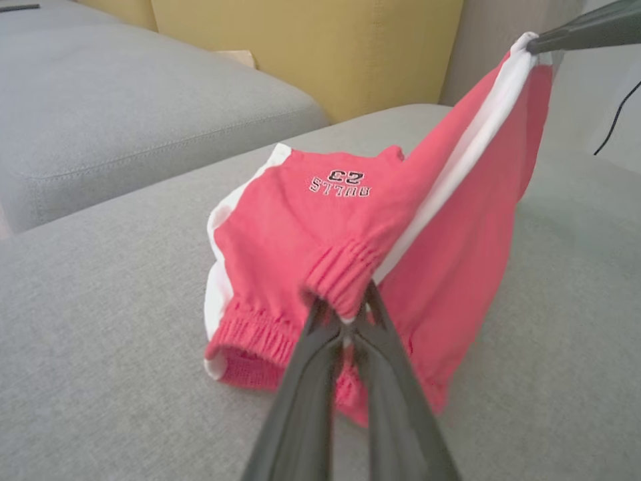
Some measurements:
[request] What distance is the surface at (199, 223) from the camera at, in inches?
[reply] Approximately 11.4 inches.
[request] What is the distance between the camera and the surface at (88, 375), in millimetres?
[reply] Maybe 182 millimetres.
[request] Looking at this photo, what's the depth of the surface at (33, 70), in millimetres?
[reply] 700 millimetres, roughly.
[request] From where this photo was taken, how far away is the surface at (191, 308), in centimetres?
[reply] Approximately 21.6 centimetres.
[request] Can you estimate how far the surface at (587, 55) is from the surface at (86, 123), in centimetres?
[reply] Around 107.8 centimetres, point to point.
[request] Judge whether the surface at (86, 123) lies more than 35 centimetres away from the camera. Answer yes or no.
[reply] yes
